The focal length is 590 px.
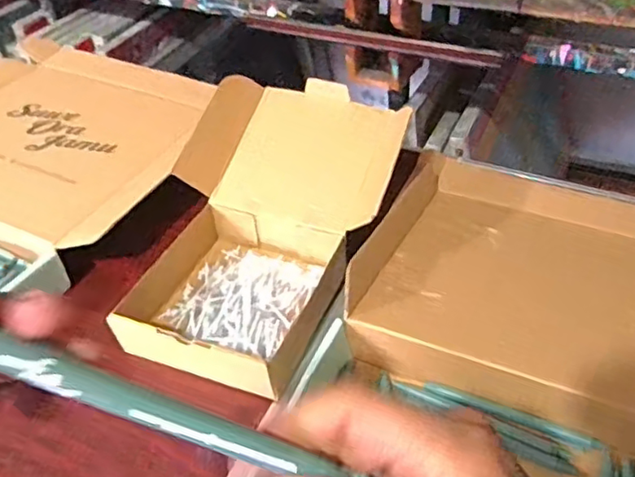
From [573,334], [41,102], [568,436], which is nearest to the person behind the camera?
[568,436]

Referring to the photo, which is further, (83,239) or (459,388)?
(83,239)

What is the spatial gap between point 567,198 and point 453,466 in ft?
1.706

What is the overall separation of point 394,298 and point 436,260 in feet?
0.240

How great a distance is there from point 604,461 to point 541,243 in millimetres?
237

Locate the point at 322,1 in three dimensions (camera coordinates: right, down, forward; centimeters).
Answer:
(1.0, -36.4, 89.0)

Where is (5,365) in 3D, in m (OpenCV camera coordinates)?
(-0.087, 0.035, 0.178)

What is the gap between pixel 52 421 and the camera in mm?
470

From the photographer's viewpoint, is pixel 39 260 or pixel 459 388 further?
pixel 39 260

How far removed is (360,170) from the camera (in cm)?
59.1

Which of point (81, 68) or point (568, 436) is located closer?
point (568, 436)

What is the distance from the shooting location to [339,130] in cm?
61.9

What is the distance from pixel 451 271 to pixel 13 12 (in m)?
1.058

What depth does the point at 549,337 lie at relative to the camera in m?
0.488

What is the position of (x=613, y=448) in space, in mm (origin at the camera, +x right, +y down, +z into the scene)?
(219, 154, 425)

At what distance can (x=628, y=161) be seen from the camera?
4.804ft

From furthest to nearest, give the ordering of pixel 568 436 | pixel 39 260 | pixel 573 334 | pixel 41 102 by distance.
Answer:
pixel 41 102, pixel 39 260, pixel 573 334, pixel 568 436

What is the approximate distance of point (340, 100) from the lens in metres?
0.633

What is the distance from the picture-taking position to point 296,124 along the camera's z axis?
0.636m

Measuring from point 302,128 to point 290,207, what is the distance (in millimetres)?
95

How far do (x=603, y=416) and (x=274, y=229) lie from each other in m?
0.336

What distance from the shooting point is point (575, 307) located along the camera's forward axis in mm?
524

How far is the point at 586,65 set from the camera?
756mm
